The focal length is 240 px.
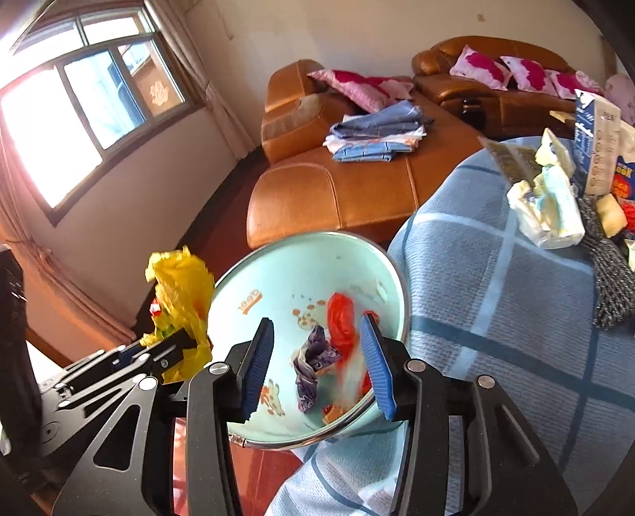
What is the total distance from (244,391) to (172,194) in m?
1.905

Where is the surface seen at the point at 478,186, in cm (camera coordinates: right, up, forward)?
(17.3, 7.8, 20.8)

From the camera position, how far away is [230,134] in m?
2.182

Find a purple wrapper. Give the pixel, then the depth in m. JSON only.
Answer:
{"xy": [312, 365], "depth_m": 0.304}

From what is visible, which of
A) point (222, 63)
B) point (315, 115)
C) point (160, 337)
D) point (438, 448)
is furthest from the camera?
point (222, 63)

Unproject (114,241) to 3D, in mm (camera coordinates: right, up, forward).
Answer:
(-1180, 115, 1090)

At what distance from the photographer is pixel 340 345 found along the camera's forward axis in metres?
0.313

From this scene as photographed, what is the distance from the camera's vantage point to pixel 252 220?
90.3 cm

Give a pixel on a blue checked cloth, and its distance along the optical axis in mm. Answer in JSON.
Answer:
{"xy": [496, 318], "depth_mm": 125}

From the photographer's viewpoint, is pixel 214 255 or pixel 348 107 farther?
pixel 214 255

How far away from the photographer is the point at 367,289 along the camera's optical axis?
28.1 centimetres

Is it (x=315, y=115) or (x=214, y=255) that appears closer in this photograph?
(x=315, y=115)

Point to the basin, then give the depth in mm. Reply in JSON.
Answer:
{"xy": [278, 278], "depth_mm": 312}

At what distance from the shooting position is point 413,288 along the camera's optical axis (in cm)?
17.6

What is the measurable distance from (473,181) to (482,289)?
0.140 metres

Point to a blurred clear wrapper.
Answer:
(349, 377)

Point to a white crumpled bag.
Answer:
[552, 210]

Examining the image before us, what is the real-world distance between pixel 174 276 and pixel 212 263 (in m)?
1.386

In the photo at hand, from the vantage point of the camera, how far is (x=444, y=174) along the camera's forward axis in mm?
659

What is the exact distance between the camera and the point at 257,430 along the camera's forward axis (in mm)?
175

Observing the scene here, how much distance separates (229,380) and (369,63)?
265.1cm

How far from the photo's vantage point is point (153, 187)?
1402mm
